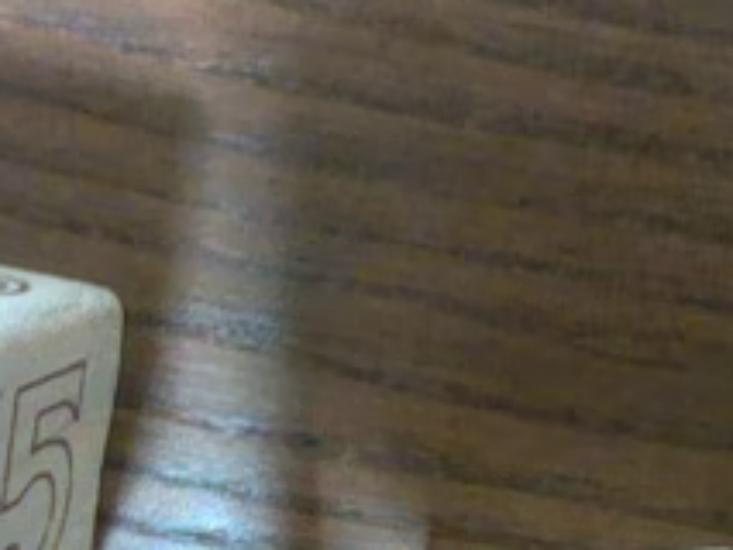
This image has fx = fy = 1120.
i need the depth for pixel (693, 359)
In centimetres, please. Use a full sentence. Seen from the camera, pixel (693, 359) lies at a depth of 9.9 cm.
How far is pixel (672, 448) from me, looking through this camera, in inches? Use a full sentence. The camera is separated from pixel (672, 448) by 4.0 in.
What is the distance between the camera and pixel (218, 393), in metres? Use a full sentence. Pixel (218, 393) lies at roughly 0.107 m from the camera.
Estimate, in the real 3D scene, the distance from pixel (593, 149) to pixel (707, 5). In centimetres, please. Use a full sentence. The distance separating pixel (593, 149) and pixel (707, 5) is roughly 1.6 cm.
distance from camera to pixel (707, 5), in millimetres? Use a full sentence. The z-distance from the camera to pixel (707, 5) is 97 mm.
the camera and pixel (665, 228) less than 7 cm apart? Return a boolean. False
